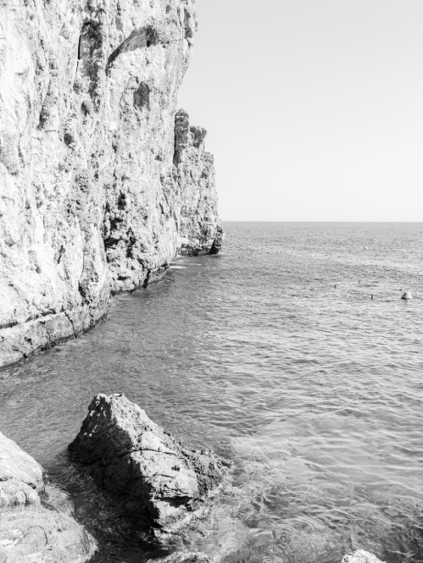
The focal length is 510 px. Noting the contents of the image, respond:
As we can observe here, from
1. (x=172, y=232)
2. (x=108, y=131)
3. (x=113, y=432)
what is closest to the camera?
(x=113, y=432)

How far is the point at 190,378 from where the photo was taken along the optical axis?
1851 centimetres

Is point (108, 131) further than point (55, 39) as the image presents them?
Yes

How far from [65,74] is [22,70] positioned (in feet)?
17.2

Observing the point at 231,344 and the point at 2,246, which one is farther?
the point at 231,344

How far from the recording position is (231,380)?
60.4 feet

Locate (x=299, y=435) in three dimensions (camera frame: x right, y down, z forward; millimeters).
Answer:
(2378, 4101, 13778)

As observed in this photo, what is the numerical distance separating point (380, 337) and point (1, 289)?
16.9 meters

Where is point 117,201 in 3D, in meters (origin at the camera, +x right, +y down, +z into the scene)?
(-6.36, -5.51, 35.63)

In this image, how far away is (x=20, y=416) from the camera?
1510cm

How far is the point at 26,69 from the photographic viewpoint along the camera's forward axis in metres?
19.3

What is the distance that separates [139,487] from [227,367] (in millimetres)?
9897

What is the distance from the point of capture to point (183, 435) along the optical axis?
45.6 feet

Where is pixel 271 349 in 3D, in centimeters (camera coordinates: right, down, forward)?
(269, 298, 2269)

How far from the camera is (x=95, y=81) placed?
28.2 meters

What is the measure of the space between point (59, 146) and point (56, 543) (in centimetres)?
1807

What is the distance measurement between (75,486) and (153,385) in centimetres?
681

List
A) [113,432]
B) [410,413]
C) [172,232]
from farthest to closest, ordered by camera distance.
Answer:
[172,232] > [410,413] > [113,432]

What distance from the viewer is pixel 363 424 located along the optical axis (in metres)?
14.4

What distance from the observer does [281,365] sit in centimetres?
2023

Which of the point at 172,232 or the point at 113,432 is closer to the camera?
the point at 113,432

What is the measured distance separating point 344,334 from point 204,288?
16.3 meters

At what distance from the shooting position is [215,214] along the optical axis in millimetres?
66909
